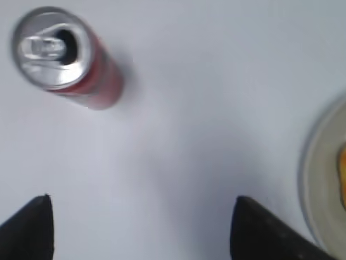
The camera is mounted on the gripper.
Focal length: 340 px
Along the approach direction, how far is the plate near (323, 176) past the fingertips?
176 millimeters.
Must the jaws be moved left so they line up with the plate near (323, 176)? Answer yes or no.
No.
